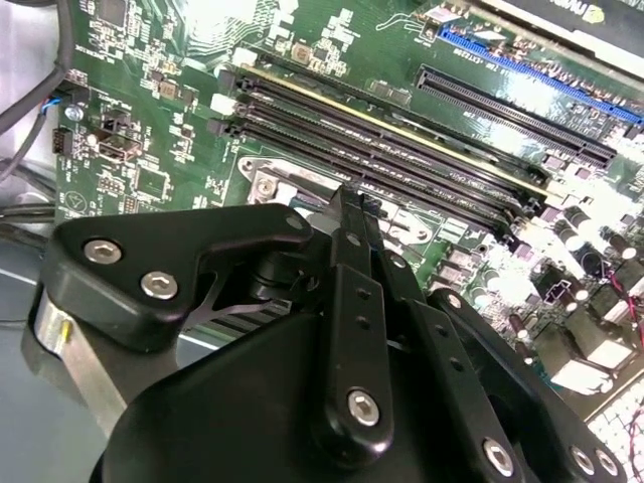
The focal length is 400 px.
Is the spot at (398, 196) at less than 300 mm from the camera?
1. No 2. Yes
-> 2.
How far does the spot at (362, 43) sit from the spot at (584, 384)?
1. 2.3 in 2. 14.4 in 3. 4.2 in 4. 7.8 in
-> 4.
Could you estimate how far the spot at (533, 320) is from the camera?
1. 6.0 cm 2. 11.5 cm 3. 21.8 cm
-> 3.
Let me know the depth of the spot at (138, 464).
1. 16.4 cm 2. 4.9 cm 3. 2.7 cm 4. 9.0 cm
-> 2.
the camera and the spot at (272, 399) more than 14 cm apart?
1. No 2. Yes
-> 1.
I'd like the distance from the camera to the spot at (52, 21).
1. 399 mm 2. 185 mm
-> 2.
